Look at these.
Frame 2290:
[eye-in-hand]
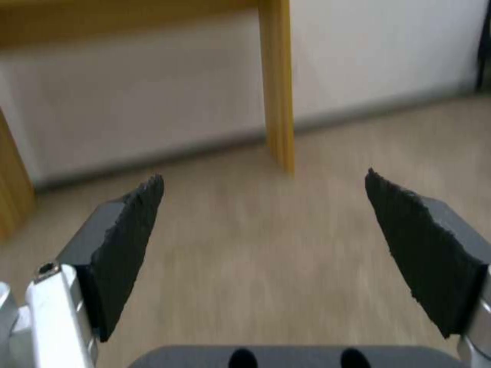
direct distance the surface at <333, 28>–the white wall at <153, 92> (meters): 1.08
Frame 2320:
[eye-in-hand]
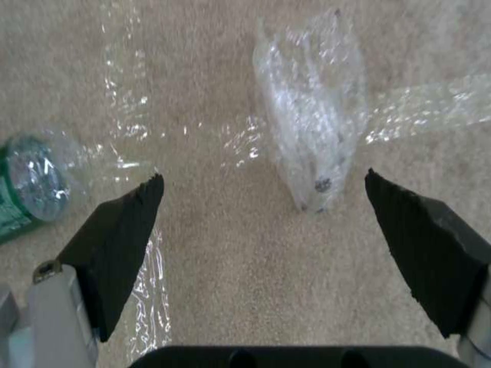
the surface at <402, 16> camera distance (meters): 0.28
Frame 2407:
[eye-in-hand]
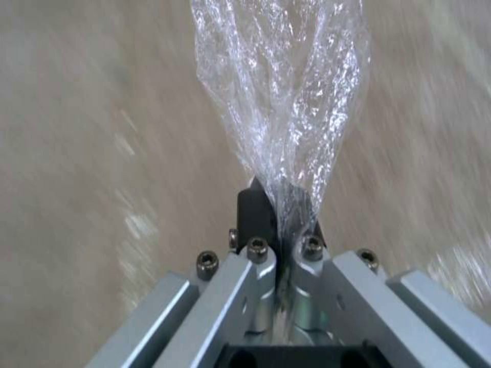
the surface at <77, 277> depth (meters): 0.33
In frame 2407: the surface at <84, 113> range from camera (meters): 0.45
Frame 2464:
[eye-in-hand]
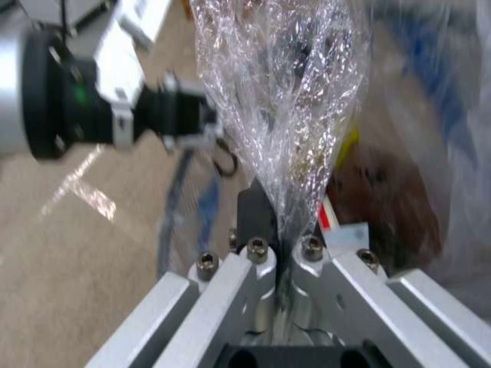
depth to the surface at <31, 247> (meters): 0.77
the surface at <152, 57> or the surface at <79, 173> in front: surface at <79, 173>
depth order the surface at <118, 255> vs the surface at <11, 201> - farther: surface at <11, 201>
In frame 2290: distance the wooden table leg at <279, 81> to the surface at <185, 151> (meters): 0.69
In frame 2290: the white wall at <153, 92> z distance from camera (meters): 1.41
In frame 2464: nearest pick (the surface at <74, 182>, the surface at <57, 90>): surface at <57, 90>
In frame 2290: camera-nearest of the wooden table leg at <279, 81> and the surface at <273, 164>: wooden table leg at <279, 81>
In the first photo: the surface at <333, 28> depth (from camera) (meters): 1.47
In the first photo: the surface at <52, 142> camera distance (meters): 1.38
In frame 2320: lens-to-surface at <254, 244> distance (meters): 0.24
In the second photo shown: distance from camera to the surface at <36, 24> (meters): 0.26
